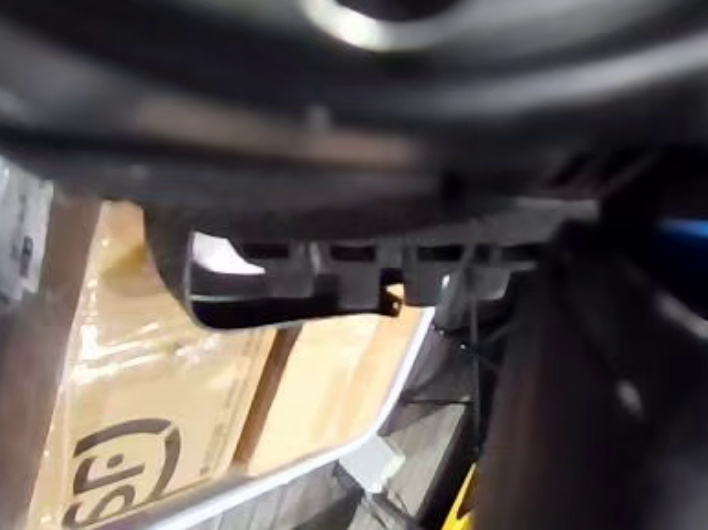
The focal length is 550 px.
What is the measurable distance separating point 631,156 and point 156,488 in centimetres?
38.9

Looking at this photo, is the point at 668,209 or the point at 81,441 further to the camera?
the point at 81,441

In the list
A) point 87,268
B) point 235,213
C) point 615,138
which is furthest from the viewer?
point 87,268

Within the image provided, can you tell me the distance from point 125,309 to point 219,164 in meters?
0.27

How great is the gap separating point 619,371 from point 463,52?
0.03 m

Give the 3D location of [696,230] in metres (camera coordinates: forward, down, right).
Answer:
(0.052, -0.003, 0.034)

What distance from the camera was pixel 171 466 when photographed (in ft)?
1.22

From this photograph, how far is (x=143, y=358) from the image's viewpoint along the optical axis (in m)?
0.32

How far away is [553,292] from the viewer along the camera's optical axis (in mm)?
58

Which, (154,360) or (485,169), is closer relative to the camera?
(485,169)

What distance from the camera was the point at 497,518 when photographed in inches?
2.43

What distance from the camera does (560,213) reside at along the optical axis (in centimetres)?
6.8

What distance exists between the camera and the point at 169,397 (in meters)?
0.35

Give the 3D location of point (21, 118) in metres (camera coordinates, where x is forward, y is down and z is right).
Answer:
(0.054, -0.013, -0.030)

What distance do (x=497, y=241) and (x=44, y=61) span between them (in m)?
0.06

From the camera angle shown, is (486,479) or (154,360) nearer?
(486,479)

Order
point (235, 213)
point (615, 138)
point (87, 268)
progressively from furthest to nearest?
1. point (87, 268)
2. point (235, 213)
3. point (615, 138)

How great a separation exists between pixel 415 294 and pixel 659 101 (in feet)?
0.25

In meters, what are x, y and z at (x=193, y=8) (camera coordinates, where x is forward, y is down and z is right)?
(0.048, -0.020, -0.013)

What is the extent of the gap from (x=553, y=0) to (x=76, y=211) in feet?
0.88

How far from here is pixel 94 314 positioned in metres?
0.29

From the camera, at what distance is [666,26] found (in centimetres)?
4.5

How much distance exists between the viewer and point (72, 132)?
2.13 inches
